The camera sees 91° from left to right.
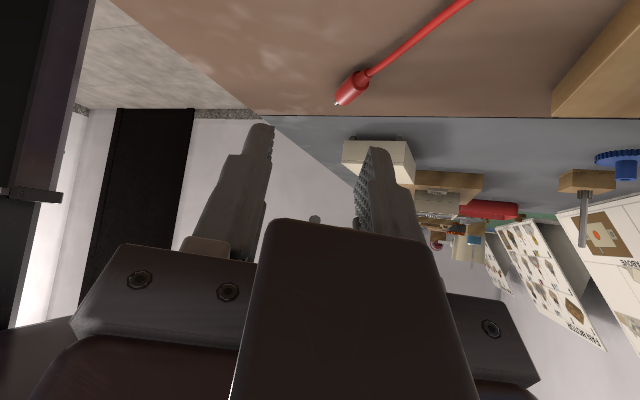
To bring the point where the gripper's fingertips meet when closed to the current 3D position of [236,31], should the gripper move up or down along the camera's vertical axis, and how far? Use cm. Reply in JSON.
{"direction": "up", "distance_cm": 6.5}

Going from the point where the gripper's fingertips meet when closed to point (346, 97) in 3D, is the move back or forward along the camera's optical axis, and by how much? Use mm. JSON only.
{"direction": "forward", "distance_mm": 36}

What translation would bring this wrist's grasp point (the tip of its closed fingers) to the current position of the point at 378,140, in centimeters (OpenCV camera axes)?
(5.8, -3.8, 15.1)

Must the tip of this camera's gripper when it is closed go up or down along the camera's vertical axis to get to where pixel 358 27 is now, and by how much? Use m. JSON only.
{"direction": "up", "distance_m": 0.059}

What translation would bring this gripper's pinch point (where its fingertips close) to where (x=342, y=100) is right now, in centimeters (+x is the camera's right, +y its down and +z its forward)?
(1.6, -4.2, 4.1)

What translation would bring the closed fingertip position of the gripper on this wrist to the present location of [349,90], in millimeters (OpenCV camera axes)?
(19, -44, 28)

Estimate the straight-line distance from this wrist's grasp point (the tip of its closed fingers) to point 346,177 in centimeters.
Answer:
38.2

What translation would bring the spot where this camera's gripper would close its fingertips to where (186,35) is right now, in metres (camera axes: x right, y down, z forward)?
(-0.070, -0.068, 0.013)

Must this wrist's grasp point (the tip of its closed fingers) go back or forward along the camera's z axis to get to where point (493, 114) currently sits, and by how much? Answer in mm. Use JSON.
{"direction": "forward", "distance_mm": 59}

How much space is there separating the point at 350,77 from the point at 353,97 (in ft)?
0.04

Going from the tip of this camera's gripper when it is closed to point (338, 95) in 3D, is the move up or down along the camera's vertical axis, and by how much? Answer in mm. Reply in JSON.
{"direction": "up", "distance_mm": 45}

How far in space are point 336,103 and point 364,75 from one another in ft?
0.15

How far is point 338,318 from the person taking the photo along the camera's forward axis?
0.143 feet

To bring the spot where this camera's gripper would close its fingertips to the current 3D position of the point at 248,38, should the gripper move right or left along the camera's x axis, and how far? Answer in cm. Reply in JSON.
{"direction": "left", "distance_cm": 3.6}

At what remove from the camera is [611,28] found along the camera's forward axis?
0.390 ft

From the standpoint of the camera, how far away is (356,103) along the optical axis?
228mm

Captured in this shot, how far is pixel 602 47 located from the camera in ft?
0.41

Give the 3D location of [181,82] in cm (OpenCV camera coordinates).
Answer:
(-97.4, -82.6, 223.0)

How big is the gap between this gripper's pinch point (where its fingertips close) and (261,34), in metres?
0.07
